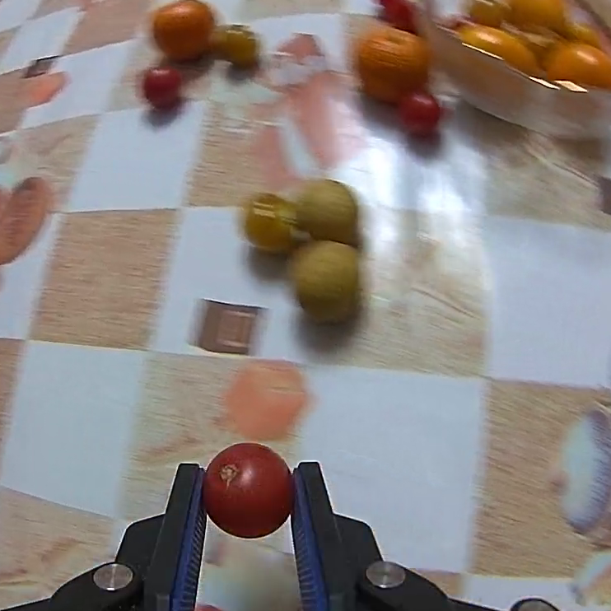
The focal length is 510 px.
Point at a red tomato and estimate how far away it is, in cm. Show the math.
Position in the image: (248, 492)
Edges: (247, 443), (247, 538)
Size in the image = 538 - 443 = 95 px
Physical size ≈ 2.2 cm
Distance = focal length · physical size / size in the image = 510 · 2.2 / 95 = 11.8 cm
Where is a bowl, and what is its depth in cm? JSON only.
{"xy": [547, 39], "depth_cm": 16.4}
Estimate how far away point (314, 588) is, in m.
0.079
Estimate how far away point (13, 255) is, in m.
0.234
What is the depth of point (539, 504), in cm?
14.3
